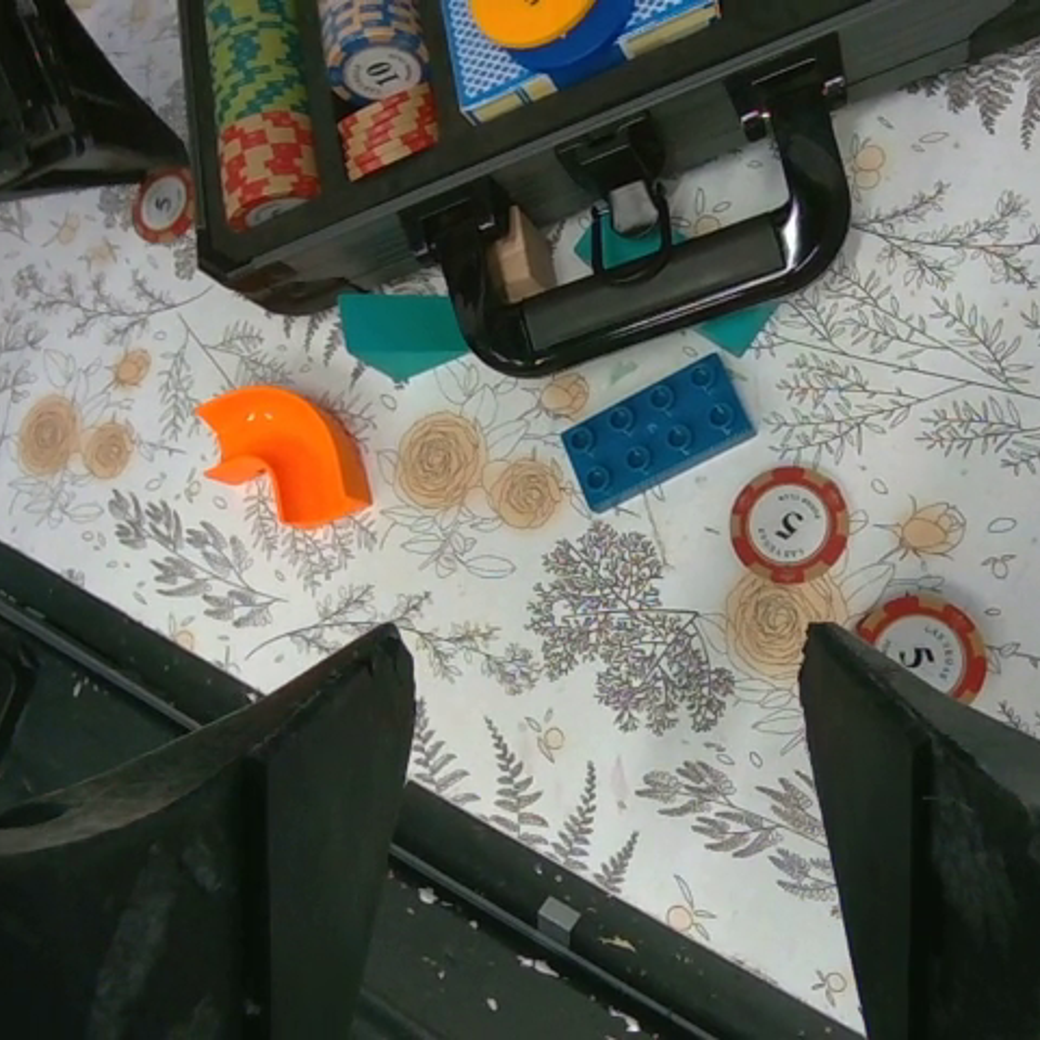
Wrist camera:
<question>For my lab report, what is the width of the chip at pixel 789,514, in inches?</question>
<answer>around 1.5 in</answer>
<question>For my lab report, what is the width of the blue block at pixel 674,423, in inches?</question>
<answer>around 1.3 in</answer>
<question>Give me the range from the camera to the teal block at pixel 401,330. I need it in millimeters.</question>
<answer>around 358 mm</answer>
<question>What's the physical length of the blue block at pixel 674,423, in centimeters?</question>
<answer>around 6.2 cm</answer>
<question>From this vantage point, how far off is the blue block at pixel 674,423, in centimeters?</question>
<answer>around 32.6 cm</answer>
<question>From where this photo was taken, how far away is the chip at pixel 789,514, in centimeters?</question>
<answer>around 31.6 cm</answer>
